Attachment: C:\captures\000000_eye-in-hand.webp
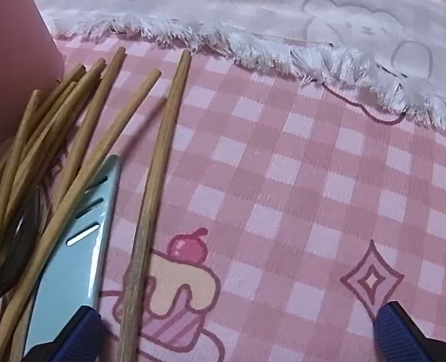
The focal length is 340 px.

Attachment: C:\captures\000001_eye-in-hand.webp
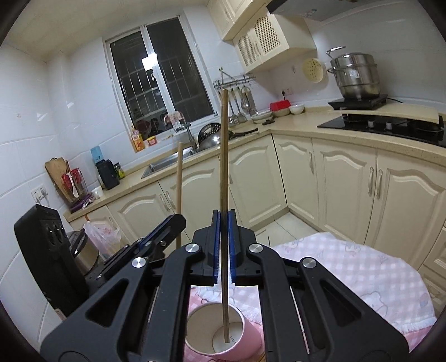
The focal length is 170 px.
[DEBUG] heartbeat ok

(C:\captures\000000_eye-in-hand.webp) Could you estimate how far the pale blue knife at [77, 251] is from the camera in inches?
4.8

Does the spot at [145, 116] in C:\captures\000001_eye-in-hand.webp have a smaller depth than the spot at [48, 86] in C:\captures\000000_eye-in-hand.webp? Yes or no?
No.

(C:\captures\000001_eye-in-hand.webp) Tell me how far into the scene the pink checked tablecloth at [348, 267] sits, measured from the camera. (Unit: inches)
8.6

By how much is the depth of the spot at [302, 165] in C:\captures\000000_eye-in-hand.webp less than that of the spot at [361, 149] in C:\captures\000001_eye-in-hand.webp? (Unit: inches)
16.0

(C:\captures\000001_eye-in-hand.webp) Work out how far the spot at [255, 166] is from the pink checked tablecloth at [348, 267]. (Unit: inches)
40.7

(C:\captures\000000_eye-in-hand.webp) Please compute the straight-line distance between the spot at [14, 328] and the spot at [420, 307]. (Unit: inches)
6.3

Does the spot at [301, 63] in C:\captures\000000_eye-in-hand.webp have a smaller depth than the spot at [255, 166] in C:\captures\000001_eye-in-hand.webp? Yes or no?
Yes.

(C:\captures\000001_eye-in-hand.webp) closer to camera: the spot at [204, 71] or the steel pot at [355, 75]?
steel pot at [355, 75]

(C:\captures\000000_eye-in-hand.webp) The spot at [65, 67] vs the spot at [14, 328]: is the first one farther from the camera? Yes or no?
Yes.

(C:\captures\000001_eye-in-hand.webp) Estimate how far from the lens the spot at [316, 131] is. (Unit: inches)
30.8

